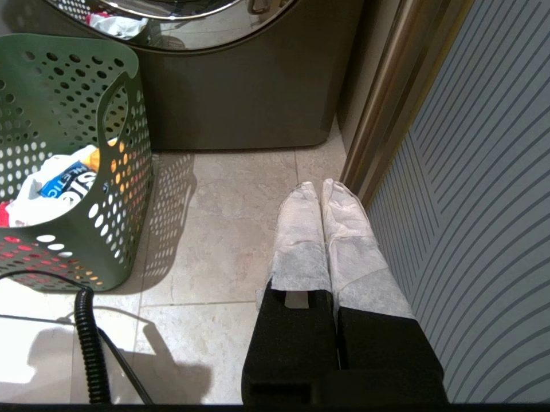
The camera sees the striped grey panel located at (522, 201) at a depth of 232mm.
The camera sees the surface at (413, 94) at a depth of 354mm.
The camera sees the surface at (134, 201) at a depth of 694mm.
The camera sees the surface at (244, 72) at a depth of 728mm.
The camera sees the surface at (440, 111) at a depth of 330mm.
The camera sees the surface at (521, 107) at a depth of 232mm.
